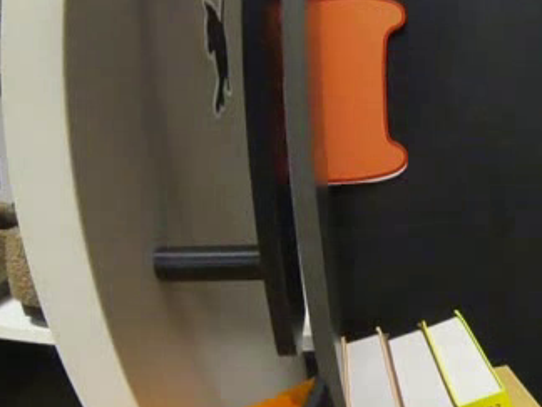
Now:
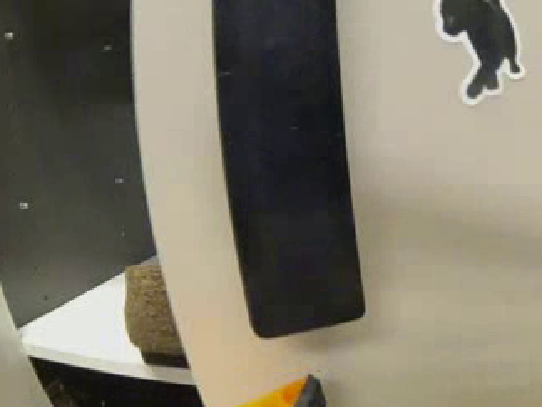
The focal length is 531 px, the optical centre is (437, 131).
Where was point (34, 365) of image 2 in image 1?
out of view
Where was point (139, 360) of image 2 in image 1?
out of view
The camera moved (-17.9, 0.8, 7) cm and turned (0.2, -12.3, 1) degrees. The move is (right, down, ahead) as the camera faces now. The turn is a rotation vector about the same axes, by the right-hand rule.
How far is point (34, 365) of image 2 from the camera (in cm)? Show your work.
Match in image 1: out of view, so can't triangulate
Depth by eye ≈ 30.8 cm
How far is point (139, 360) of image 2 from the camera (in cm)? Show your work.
Match in image 1: out of view, so can't triangulate
Depth by eye ≈ 30.0 cm
